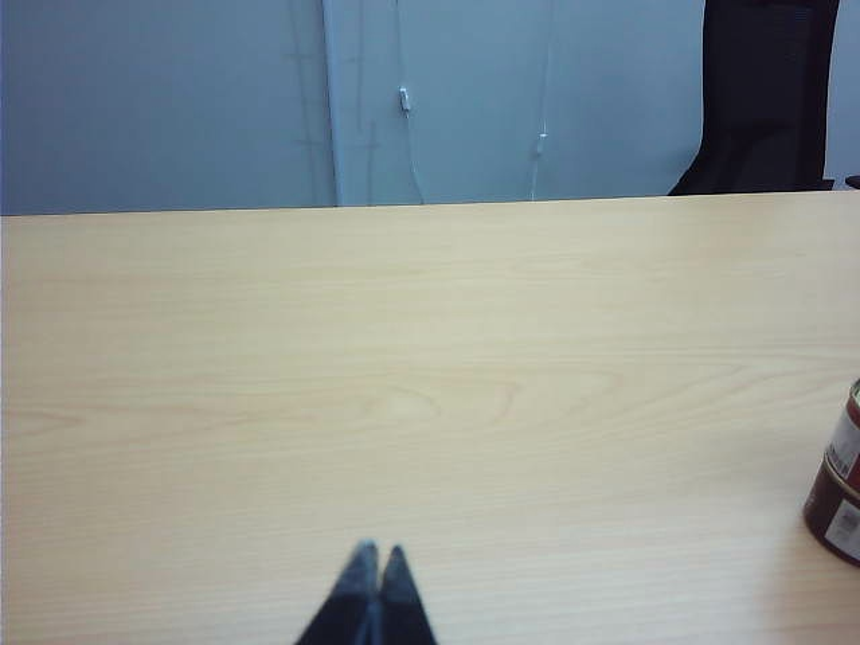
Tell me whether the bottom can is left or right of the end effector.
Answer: right
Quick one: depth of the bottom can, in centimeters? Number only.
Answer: 28.5
